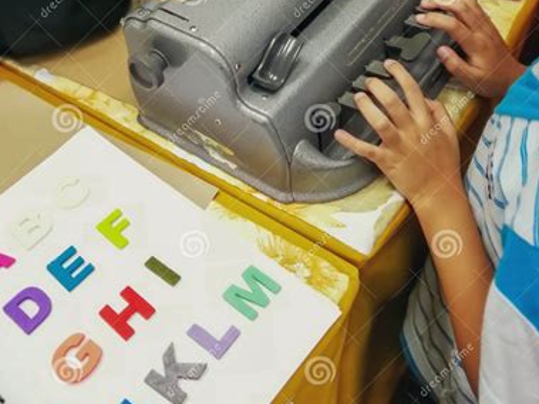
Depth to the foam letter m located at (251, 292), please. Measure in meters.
0.642

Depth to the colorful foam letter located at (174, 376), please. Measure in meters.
0.608

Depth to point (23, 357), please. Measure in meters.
0.618

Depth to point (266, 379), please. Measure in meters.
0.607

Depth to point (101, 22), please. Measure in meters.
0.812

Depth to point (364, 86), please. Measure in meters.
0.684

